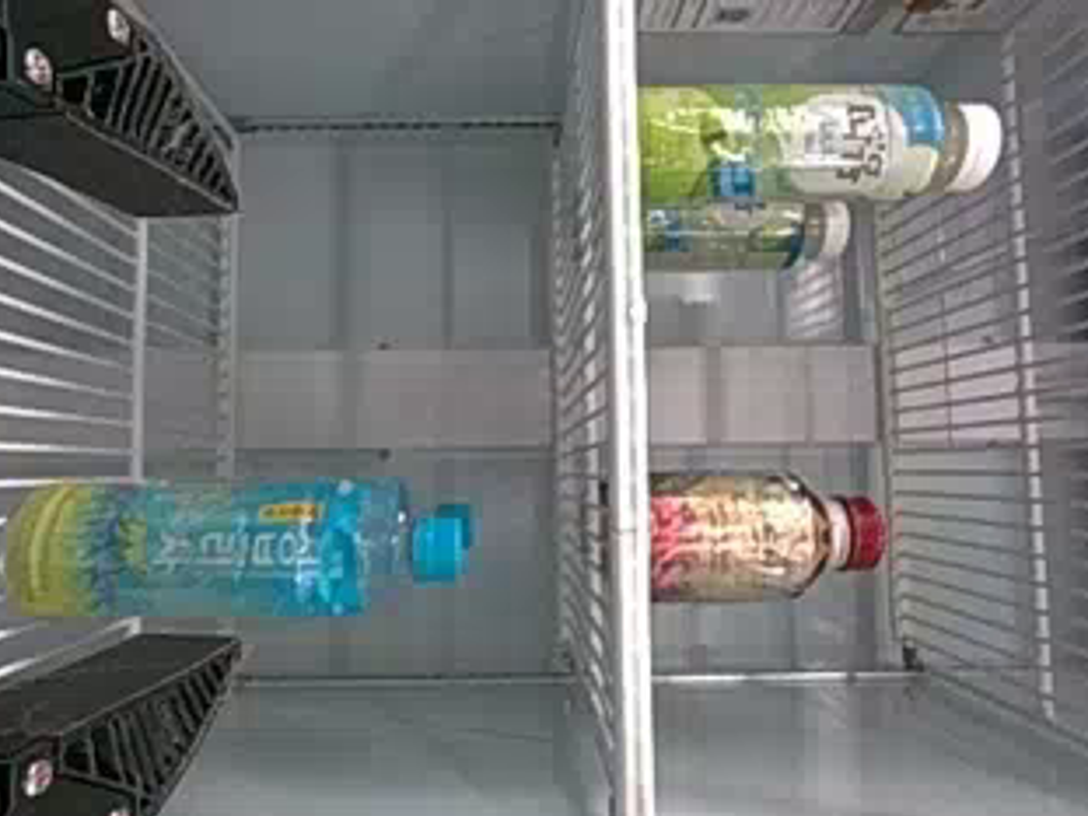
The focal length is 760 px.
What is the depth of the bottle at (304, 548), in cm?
34.4
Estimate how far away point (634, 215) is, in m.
0.317
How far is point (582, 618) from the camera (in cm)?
52.8
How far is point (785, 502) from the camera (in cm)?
36.4
